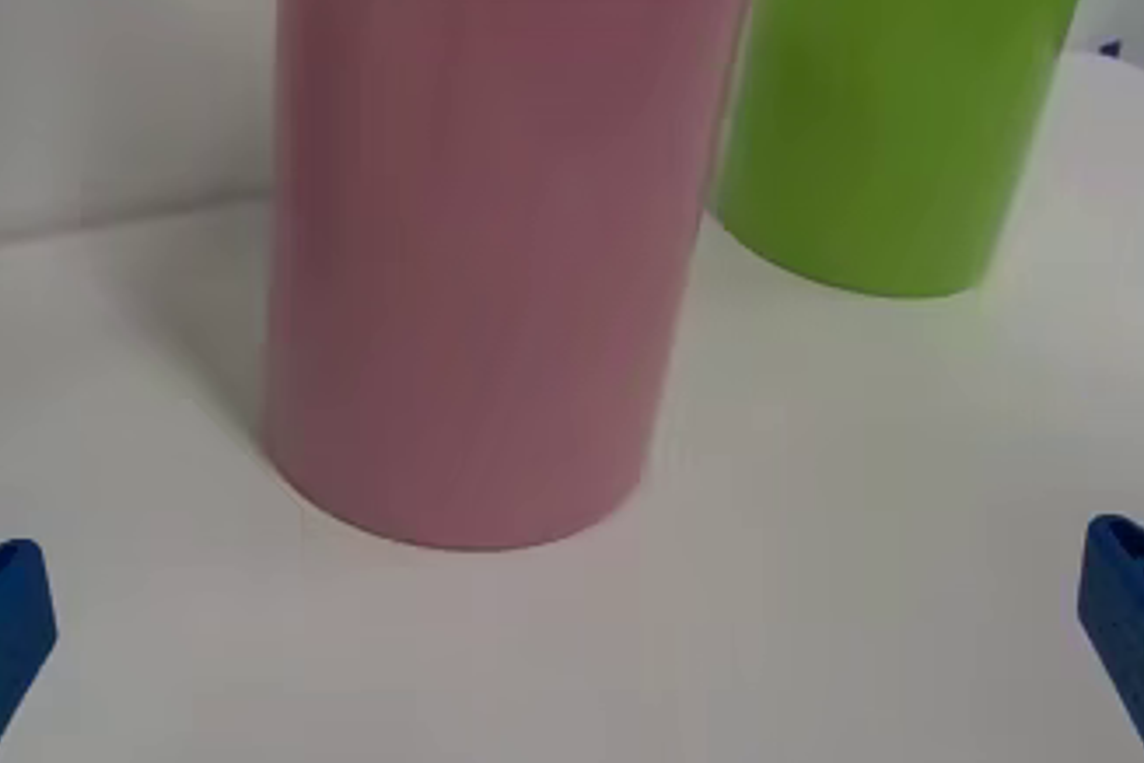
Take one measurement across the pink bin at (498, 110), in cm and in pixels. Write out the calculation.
True size ~ 14.0 cm
Edge pixels: (277, 176), (707, 181)
Size in the image = sqrt((707 - 277)**2 + (181 - 176)**2) = 430 px
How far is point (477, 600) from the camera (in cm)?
45.3
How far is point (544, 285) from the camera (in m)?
0.428
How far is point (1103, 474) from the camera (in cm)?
56.1
